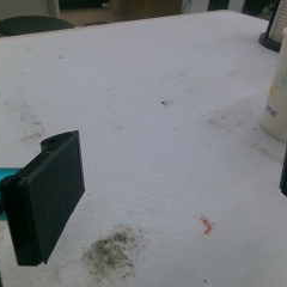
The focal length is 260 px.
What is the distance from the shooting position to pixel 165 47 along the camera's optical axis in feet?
1.266

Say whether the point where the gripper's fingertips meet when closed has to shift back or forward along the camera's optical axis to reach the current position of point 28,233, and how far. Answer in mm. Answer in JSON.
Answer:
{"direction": "back", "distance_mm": 44}

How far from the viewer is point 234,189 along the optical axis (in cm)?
17.0

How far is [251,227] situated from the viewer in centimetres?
14.7

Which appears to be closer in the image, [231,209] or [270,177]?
[231,209]

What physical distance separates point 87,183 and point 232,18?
57.7 centimetres

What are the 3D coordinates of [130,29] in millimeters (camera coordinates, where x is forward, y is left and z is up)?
(444, 21, 195)

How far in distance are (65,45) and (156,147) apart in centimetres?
24.2

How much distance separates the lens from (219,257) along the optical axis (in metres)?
0.132

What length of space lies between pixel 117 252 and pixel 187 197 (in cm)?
5.5

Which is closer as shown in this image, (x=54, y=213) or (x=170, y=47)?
(x=54, y=213)

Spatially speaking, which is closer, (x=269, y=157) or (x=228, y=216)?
(x=228, y=216)

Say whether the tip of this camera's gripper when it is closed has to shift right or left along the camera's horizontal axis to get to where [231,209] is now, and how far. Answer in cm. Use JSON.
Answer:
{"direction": "right", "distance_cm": 3.8}

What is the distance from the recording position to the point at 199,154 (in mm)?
196

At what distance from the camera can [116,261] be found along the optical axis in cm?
12.8

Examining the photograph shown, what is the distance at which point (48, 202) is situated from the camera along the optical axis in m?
0.076

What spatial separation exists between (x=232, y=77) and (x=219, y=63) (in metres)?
0.041

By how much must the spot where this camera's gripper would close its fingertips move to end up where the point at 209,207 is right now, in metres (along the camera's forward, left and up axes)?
(0.044, -0.024, -0.032)

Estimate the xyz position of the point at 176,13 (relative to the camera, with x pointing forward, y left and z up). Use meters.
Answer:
(2.255, -0.291, 1.138)

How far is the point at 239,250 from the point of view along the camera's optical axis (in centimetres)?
13.6

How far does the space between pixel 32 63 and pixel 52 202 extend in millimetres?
270

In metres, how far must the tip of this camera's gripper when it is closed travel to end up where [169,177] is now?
0.064

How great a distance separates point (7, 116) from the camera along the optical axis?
0.218 m

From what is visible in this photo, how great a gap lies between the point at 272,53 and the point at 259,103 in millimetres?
191

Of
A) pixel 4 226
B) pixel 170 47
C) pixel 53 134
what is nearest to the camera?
pixel 4 226

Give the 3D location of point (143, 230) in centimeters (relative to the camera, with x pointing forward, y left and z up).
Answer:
(14.3, -0.1, -4.8)

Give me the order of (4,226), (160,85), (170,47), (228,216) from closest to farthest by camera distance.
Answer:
(4,226) → (228,216) → (160,85) → (170,47)
